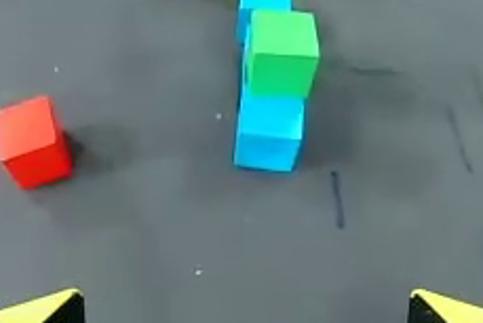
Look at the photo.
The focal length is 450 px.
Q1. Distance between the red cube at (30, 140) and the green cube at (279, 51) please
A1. 12.0cm.

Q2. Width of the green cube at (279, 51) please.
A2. 3.1cm.

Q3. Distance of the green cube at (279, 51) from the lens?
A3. 19.0cm.

